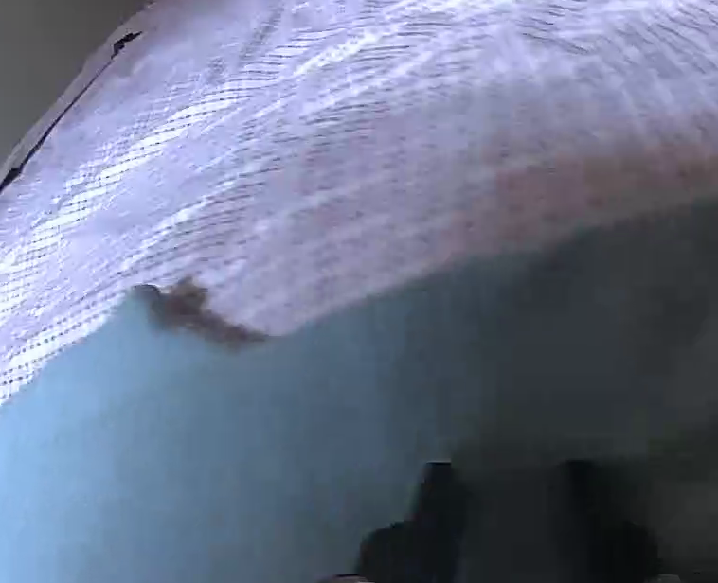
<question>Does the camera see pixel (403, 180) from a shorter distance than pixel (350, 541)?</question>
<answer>no</answer>
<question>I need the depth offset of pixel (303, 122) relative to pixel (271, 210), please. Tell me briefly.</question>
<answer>By about 4.1 cm.</answer>
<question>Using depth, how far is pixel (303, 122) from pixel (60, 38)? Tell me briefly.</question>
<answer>Somewhere around 287.9 cm.</answer>
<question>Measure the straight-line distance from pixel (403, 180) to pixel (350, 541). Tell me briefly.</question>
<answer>11.3 cm or so.</answer>
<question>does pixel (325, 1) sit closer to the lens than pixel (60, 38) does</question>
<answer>yes</answer>
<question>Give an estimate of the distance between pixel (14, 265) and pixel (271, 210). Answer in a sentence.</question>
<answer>That's roughly 30.6 cm.</answer>
